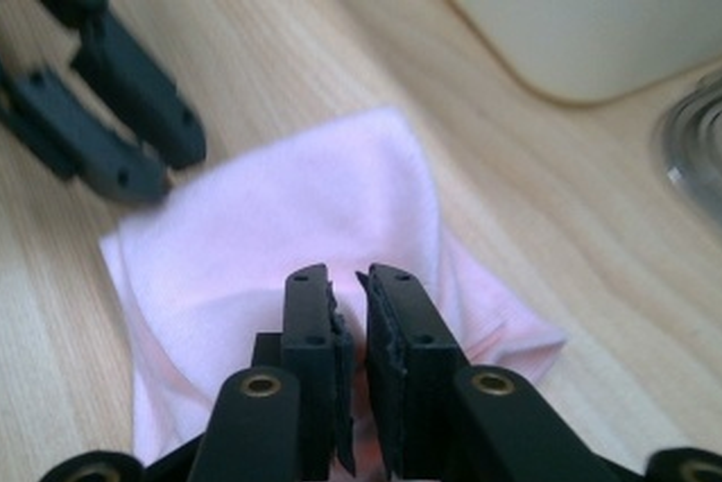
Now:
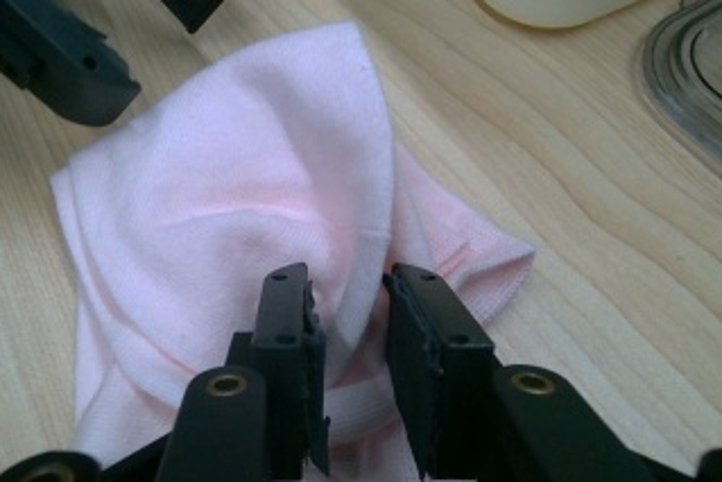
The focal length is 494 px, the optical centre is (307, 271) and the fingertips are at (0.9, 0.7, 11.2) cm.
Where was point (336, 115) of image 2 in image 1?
[384, 189]
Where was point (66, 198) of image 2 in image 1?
[115, 256]
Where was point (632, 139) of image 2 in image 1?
[650, 214]
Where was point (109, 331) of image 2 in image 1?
[165, 387]
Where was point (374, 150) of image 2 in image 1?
[422, 222]
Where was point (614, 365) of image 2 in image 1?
[633, 435]
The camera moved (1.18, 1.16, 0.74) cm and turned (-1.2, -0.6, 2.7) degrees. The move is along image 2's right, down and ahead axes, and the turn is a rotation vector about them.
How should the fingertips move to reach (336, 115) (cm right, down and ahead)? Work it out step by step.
In image 1: (384, 189)
Lens distortion: small
Corrected for the turn = (384, 189) rotated by (1.2, 0.6, -2.7) degrees = (385, 175)
Disparity in y = 175 - 115 = 60 px
Pixels from centre = 175 - 271 = -96 px
Depth = (focal length × move down - pixels from centre × move ahead) / disparity = (494 × 1.16 - (-96) × 0.74) / 60 = (573.04 - (-71.04)) / 60 = 644.08 / 60 = 10.7 cm
Right of the camera = (x - centre x) × depth / focal length = (336 - 307) × 10.7 / 494 = 0.6 cm
Down from the camera = (y - centre y) × depth / focal length = (115 - 271) × 10.7 / 494 = -3.4 cm
From the fingertips = (right, down, depth) - fingertips = (0.6, -3.4, 10.7) - (0.9, 0.7, 11.2) = (-0.3, -4.1, -0.5) cm
Between the fingers? no
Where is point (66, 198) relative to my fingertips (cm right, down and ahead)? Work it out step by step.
In image 1: (115, 256)
Lens distortion: small
Corrected for the turn = (115, 256) rotated by (1.2, 0.6, -2.7) degrees = (120, 255)
Disparity in y = 255 - 198 = 57 px
Pixels from centre = 255 - 271 = -16 px
Depth = (focal length × move down - pixels from centre × move ahead) / disparity = (494 × 1.16 - (-16) × 0.74) / 57 = (573.04 - (-11.84)) / 57 = 584.88 / 57 = 10.3 cm
Right of the camera = (x - centre x) × depth / focal length = (66 - 307) × 10.3 / 494 = -5.0 cm
Down from the camera = (y - centre y) × depth / focal length = (198 - 271) × 10.3 / 494 = -1.5 cm
From the fingertips = (right, down, depth) - fingertips = (-5.0, -1.5, 10.3) - (0.9, 0.7, 11.2) = (-5.9, -2.2, -0.9) cm
Between the fingers? no
